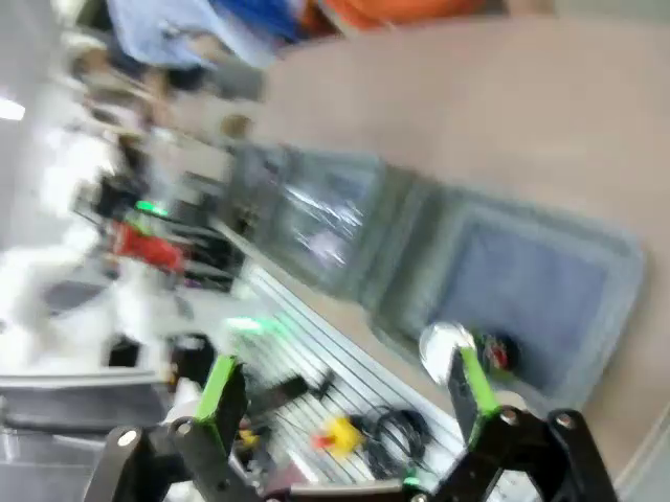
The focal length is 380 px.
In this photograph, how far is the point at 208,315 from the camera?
1027 millimetres

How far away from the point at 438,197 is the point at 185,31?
105.7cm

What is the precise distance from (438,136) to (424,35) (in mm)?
229

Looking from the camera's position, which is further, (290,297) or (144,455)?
(290,297)

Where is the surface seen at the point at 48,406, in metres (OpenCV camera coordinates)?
(-2.704, 1.394, 2.656)

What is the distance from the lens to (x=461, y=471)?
0.247 feet

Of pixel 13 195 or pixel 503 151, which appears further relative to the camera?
pixel 13 195

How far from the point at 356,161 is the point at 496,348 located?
1.209 feet

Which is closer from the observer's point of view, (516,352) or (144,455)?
(144,455)

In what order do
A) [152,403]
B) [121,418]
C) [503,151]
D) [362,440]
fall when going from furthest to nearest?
[152,403] > [121,418] > [362,440] > [503,151]

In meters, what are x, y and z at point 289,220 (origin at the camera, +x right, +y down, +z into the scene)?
(-0.094, -0.077, 0.763)

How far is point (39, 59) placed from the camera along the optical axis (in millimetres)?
3103

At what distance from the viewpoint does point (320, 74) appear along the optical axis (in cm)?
85.3

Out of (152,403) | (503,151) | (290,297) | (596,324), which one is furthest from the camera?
(152,403)

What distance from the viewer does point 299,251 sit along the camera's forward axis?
757mm

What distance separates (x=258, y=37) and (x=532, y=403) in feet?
3.81

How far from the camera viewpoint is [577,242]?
36.3cm

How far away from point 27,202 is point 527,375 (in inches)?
210.90

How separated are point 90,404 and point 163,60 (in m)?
3.36

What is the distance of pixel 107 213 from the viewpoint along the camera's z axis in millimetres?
587

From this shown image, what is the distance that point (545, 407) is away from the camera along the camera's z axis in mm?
361

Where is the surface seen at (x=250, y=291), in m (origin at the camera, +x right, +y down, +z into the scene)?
(-0.268, 0.104, 1.177)

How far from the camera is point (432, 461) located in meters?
0.60
